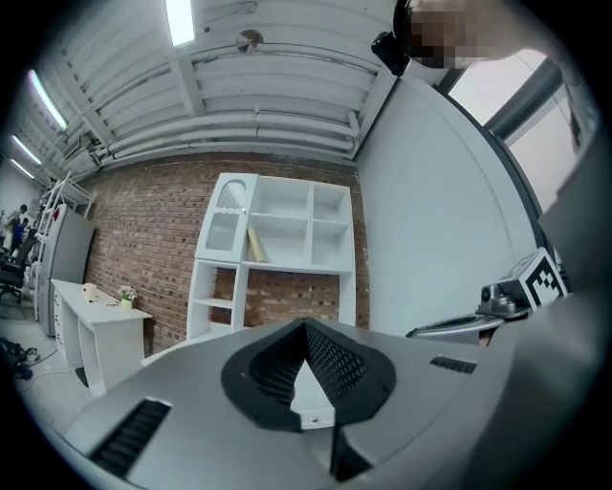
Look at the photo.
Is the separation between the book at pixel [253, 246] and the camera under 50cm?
No
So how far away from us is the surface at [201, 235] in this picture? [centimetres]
78.6
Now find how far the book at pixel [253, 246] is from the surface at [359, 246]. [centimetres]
93.5
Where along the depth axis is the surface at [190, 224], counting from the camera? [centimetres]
109.5
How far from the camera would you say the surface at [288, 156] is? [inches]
58.1
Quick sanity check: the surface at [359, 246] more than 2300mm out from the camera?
No
